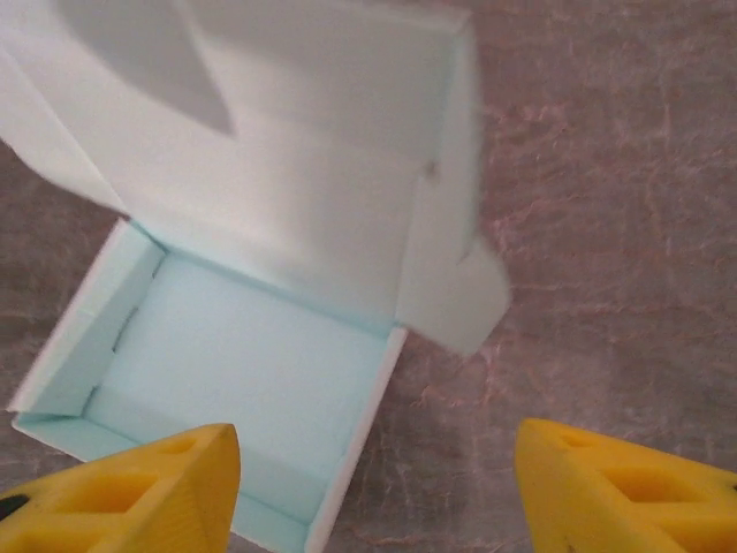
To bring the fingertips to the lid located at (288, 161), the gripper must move 2.7cm to the left, 4.2cm up and 7.1cm forward.
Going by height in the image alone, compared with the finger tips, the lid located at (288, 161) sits higher.
